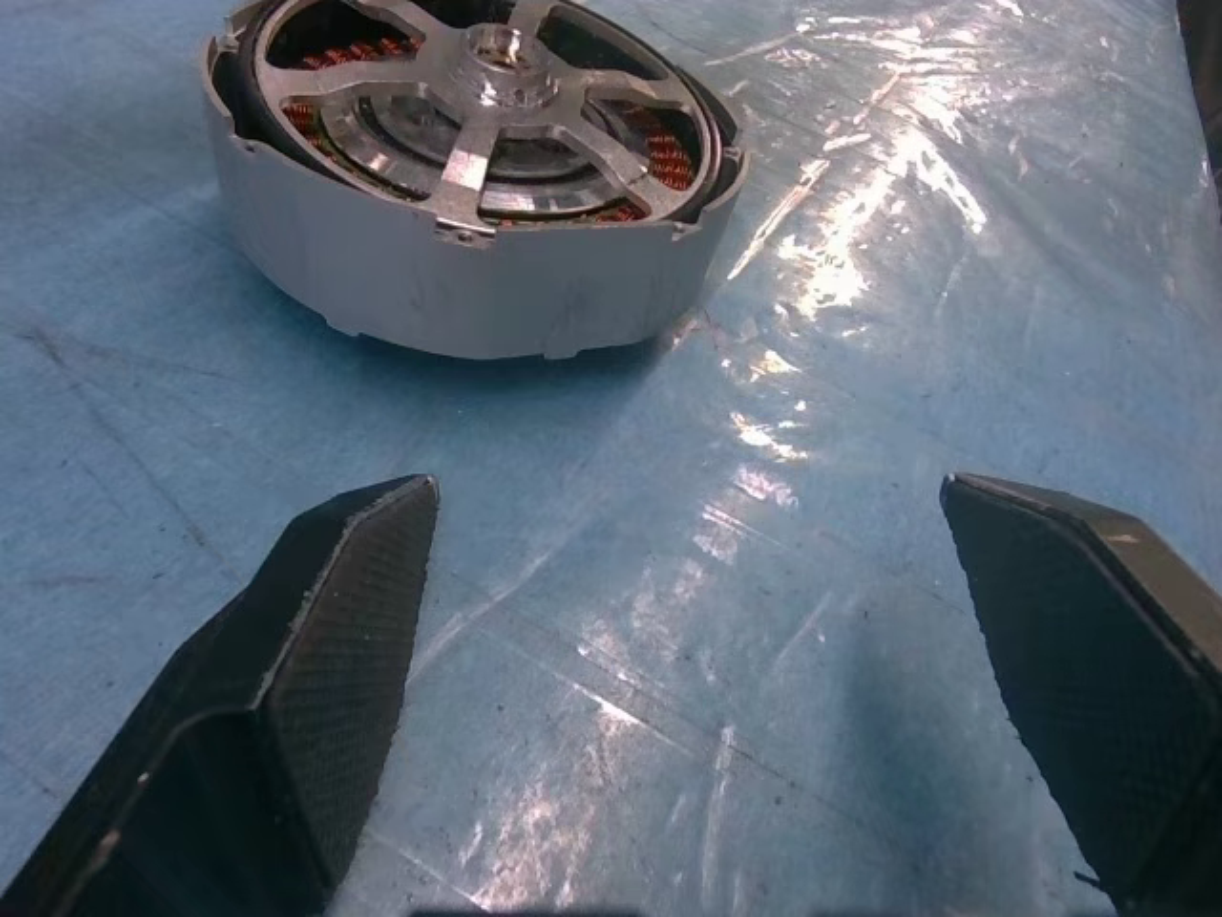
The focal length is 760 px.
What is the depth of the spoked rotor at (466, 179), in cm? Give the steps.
Physical span: about 8.3 cm
Opposite edges: (220, 179), (741, 179)
Span in the image = 741 - 220 = 521 px
Distance = focal length * physical span / span in the image = 760 * 8.3 / 521 = 12.1 cm
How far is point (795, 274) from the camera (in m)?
0.18
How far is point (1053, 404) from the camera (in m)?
0.16
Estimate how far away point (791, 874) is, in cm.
8.9
